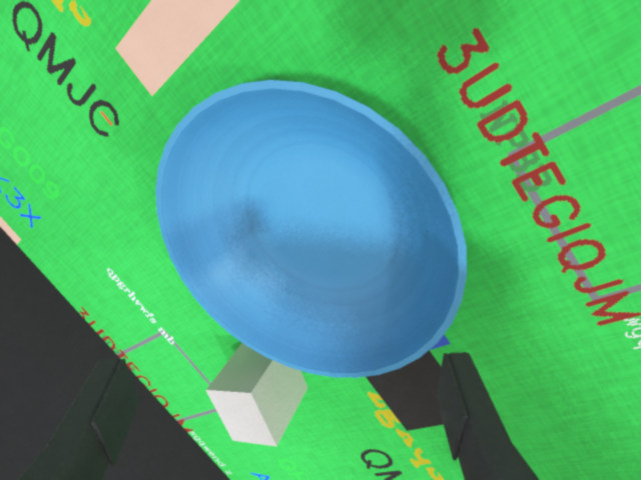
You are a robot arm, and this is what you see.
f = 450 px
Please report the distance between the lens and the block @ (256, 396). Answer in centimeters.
about 25.1 centimeters
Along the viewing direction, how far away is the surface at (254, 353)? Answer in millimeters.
about 279 millimeters
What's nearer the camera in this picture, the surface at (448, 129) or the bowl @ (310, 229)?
the surface at (448, 129)
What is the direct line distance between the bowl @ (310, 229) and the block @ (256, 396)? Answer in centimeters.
about 9.9 centimeters
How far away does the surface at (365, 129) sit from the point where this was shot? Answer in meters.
about 0.180 meters
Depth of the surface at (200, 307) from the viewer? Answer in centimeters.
about 30.0 centimeters
